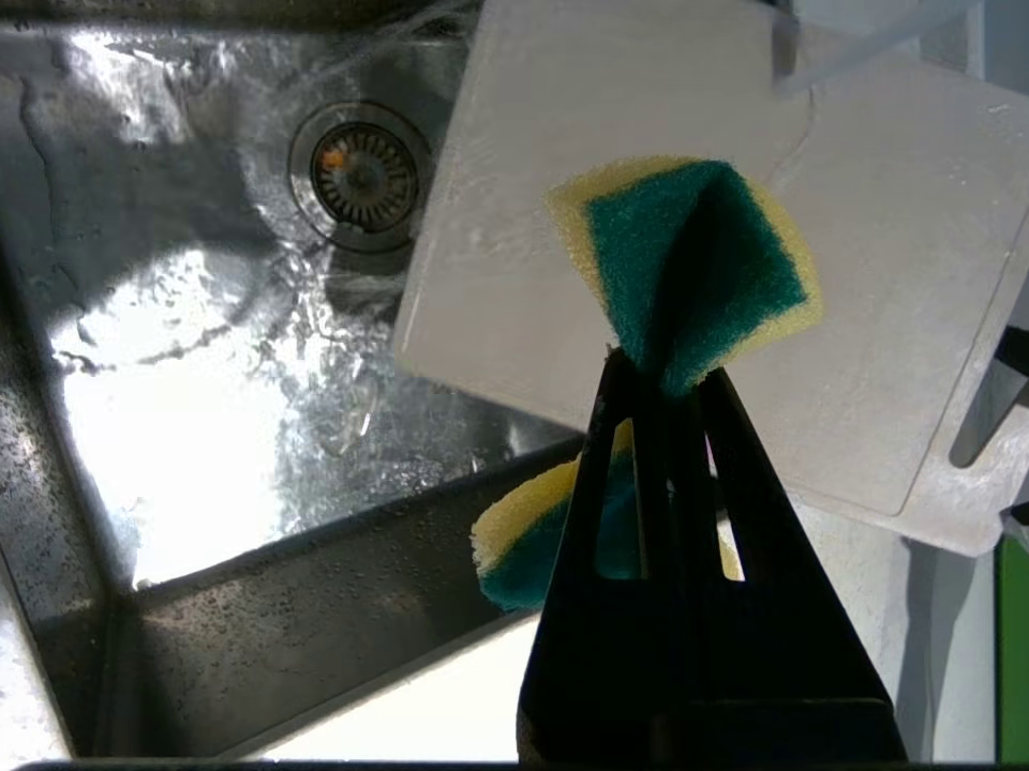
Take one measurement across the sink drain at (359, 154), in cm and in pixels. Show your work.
Real span ~ 11.5 cm
Endpoints: (345, 248), (368, 103)
Span in pixels = sqrt((368 - 345)**2 + (248 - 103)**2) = 147 px
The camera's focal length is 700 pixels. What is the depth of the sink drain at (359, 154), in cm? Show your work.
Depth = focal length * real span / span in pixels = 700 * 11.5 / 147 = 54.8 cm
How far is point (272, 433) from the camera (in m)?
0.518
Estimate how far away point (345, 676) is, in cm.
38.6
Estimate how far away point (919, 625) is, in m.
0.686
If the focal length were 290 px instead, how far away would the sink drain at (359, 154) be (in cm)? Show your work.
Depth = focal length * real span / span in pixels = 290 * 11.5 / 147 = 22.7 cm
